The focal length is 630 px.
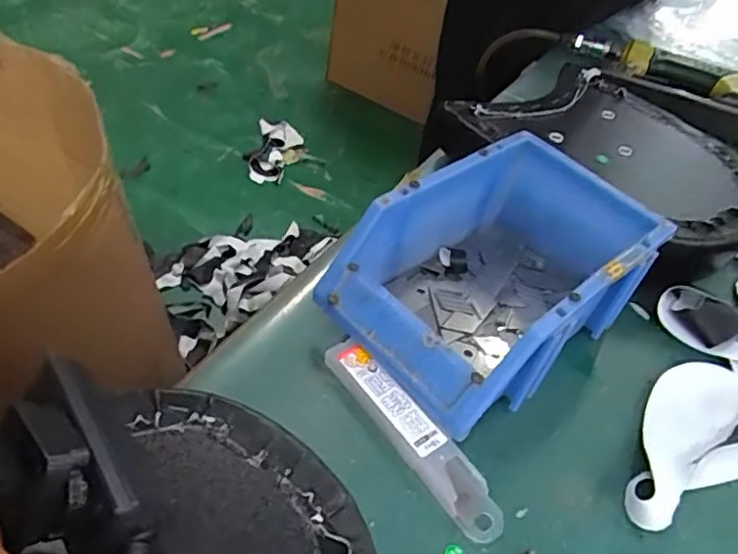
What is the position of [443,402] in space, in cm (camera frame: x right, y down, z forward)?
(3.8, 6.3, 31.7)

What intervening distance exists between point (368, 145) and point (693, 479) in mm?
1517

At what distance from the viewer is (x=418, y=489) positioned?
1.026 feet

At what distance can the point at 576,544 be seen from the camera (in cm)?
31.1

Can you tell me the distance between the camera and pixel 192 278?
1.35 m

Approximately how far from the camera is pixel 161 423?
0.878ft

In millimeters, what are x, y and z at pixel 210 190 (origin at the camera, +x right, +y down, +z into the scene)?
(-387, -212, 1541)

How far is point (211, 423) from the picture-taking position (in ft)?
0.89

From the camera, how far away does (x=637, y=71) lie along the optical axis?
63.7cm

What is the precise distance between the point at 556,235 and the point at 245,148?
1339mm

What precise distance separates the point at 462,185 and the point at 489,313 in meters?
0.08

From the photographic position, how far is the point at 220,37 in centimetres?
214.8

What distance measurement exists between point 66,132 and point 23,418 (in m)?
0.91

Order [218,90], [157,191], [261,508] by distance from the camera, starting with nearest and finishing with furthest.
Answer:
[261,508], [157,191], [218,90]

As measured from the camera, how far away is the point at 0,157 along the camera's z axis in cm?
109.0

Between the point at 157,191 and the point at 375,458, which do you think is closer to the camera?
the point at 375,458

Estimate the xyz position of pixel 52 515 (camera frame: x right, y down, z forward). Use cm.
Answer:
(-10.4, 7.8, 20.6)

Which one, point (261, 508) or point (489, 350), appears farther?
point (489, 350)

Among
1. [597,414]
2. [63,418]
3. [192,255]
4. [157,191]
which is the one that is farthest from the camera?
[157,191]

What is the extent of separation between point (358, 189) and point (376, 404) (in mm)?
1319

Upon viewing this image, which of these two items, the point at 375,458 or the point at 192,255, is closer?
the point at 375,458

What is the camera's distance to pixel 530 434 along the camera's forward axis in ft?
1.13

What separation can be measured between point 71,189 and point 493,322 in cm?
86.0
